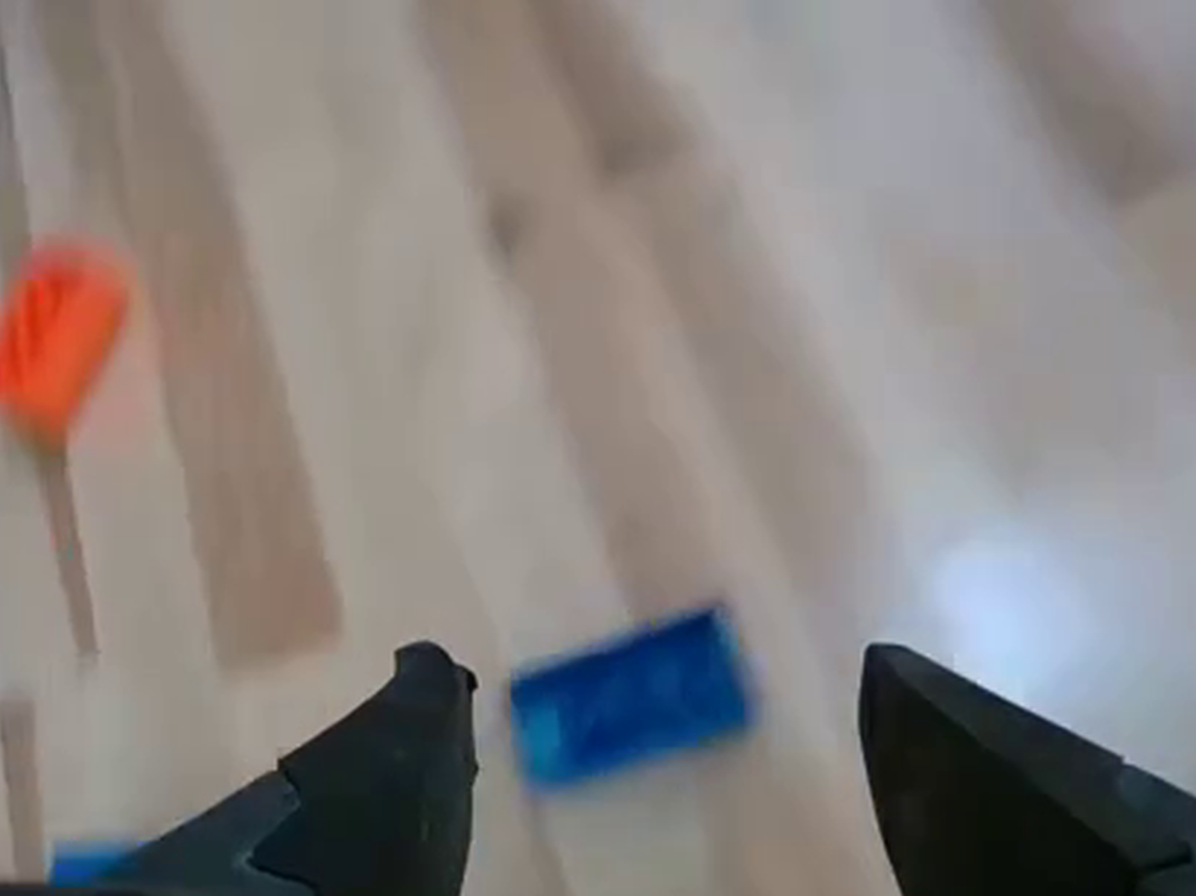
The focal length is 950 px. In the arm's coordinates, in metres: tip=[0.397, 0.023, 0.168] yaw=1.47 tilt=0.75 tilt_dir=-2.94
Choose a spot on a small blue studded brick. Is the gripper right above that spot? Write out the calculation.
Small blue studded brick: pixel (628, 701)
Where the gripper would land: (777, 804)
Gap right in the image ≈ -0.037 m
Gap up in the image ≈ 0.026 m
Image right, in the arm's axes = (cos(yaw), sin(yaw)) = (cos(1.47), sin(1.47)) = (0.101, 0.995)
Image up, in the arm's axes = (-sin(yaw), cos(yaw)) = (-0.995, 0.101)
Move = gap right * image right + gap up * image up = -0.037 * (0.101, 0.995) + 0.026 * (-0.995, 0.101) = (-0.030, -0.034) m
Target = tip + move = (0.397, 0.023) + (-0.030, -0.034) = (0.367, -0.011) m
Distance to move = sqrt((-0.030)^2 + (-0.034)^2) = 0.045 m
Lined up (within 0.02 m)? 0.045 >= 0.02, so no
